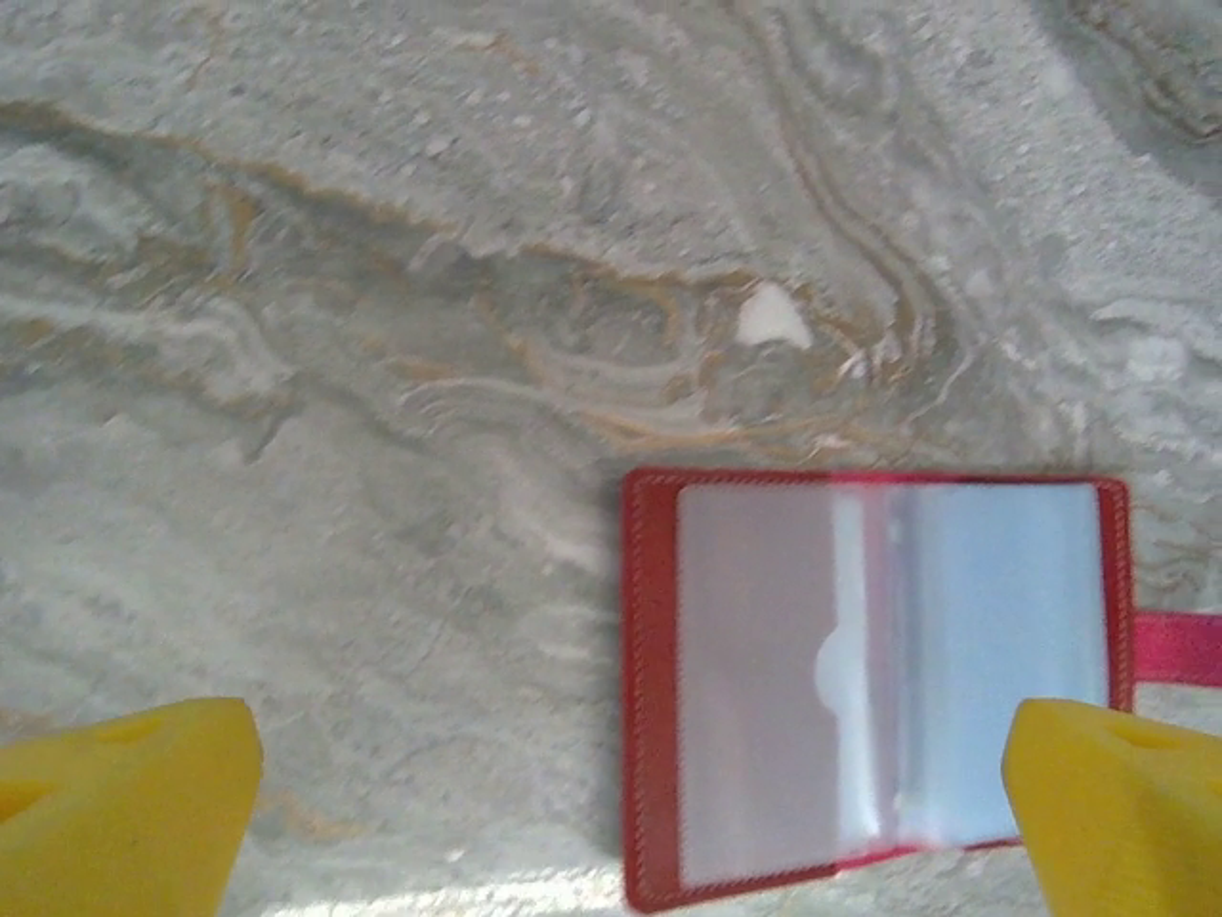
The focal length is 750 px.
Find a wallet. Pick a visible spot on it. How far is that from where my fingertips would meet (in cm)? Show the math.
Where the fingertips would meet: pixel (630, 741), depth ≈ 9.3 cm
Wallet: pixel (842, 635), depth ≈ 20.0 cm
Ahead = object depth − fingertip depth = 20.0 − 9.3 = 10.7 cm
Right of the fingertips ≈ 5.8 cm
Down from the fingertips ≈ 1.2 cm
Distance = √(ahead² + right² + down²) = √(10.7² + 5.8² + 1.2²) = 12.2 cm
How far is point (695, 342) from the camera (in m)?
0.198
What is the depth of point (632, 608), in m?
0.181
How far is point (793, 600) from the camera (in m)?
0.197
